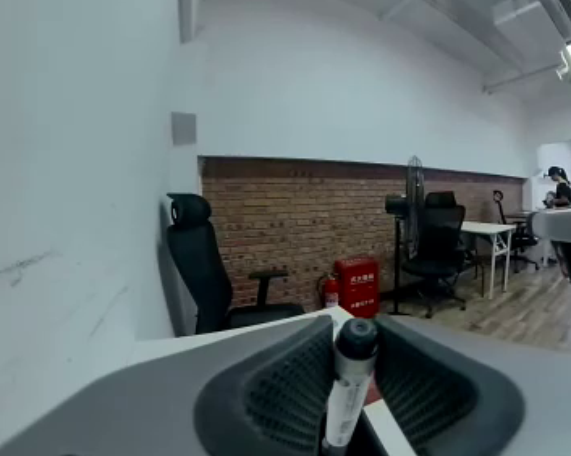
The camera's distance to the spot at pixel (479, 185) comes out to 2.73 m.
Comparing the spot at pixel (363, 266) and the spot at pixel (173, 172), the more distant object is the spot at pixel (363, 266).
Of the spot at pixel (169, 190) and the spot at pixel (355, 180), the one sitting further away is the spot at pixel (355, 180).
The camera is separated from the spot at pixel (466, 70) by 2.33 m.
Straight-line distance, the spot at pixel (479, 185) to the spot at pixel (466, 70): 1.71 m.
